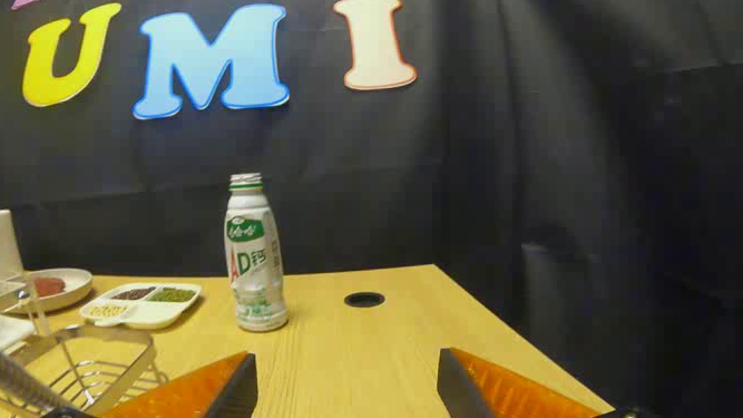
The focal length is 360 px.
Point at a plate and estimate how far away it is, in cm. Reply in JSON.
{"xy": [62, 271], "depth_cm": 50.8}
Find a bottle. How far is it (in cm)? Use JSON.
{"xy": [251, 232], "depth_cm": 36.9}
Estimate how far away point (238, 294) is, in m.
0.379
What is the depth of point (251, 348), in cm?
34.6
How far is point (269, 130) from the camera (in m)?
0.732
